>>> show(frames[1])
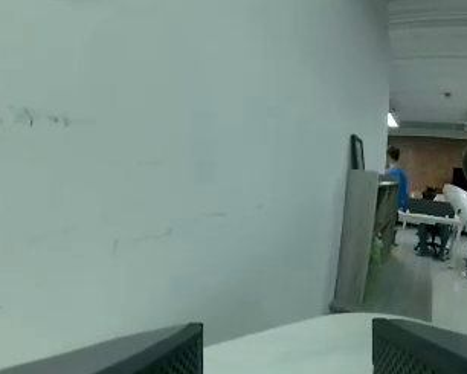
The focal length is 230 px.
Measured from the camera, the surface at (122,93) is 28.6 centimetres away.
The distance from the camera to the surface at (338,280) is 93.3 centimetres.
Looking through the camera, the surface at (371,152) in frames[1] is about 116.6 centimetres away.
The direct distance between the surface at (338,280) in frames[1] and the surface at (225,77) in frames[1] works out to 96.0 centimetres.
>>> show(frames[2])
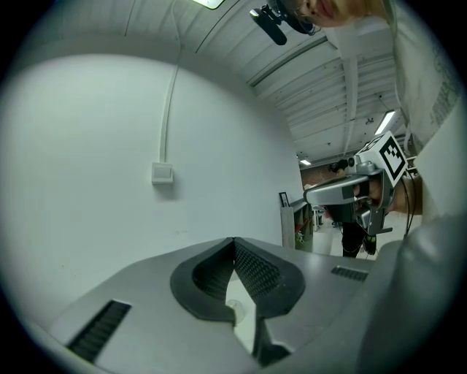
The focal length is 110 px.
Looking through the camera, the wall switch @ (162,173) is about 39.6 centimetres away.
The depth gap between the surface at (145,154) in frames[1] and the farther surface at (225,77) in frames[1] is 8.2 centimetres.
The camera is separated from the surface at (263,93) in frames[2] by 108.5 centimetres.
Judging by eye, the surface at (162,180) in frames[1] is 33.6 centimetres from the camera.
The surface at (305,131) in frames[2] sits 230.6 centimetres from the camera.
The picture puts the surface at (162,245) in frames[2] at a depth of 38.4 centimetres.
